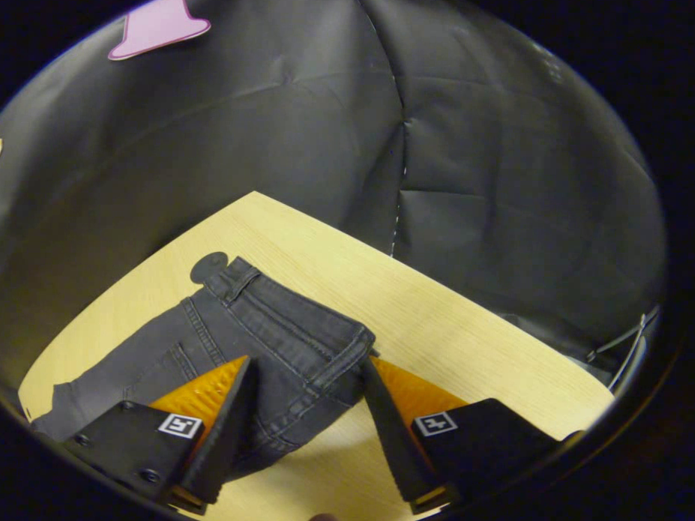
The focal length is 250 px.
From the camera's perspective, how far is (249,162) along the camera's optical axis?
341 mm

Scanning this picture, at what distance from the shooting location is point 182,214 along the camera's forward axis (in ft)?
0.99

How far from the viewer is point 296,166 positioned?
405mm

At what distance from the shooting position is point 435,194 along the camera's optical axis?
0.57 m

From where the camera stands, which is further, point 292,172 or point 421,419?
point 292,172

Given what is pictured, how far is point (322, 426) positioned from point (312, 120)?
48.6cm

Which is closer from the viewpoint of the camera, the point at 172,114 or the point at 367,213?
the point at 172,114

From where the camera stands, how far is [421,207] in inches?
24.30

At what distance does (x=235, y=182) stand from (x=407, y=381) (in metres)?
0.39

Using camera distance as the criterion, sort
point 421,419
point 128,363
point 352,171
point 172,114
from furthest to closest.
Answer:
point 352,171, point 172,114, point 128,363, point 421,419

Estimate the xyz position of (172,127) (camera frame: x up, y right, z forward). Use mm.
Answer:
(220, -233, 219)

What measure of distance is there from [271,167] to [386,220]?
39.1 cm

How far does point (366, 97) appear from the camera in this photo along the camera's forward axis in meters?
0.41

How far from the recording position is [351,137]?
443 mm

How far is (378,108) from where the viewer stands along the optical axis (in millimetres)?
436

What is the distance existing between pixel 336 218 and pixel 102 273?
49.1cm

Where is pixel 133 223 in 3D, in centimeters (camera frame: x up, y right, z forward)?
(6.7, -31.0, 24.5)

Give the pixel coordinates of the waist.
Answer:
(304, 325)
